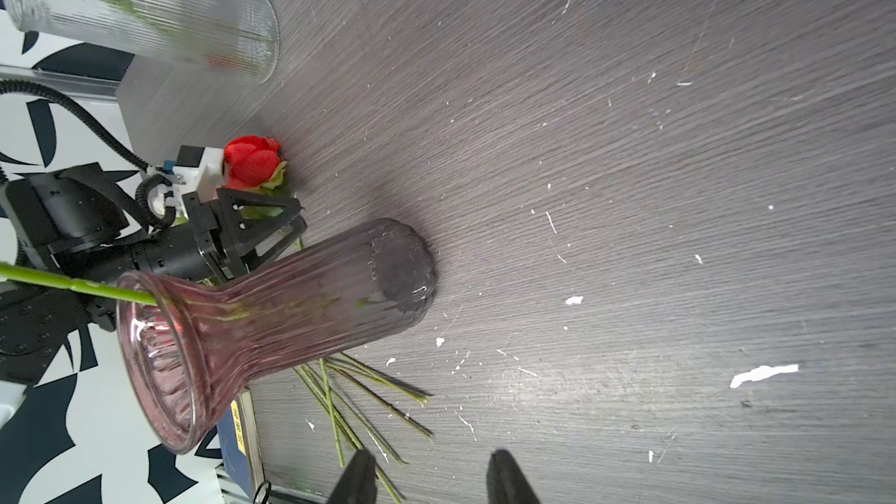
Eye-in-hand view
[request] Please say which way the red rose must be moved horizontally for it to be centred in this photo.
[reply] Right.
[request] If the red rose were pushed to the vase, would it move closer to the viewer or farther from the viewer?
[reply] Closer.
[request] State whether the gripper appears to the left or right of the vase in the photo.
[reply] Right.
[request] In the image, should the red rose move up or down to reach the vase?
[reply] Down.
